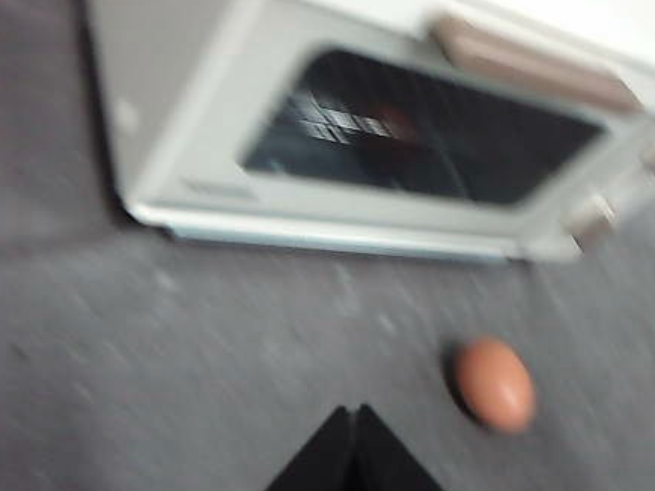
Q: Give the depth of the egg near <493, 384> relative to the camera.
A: The egg near <493, 384> sits about 424 millimeters away.
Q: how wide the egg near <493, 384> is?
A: Probably around 47 millimeters.
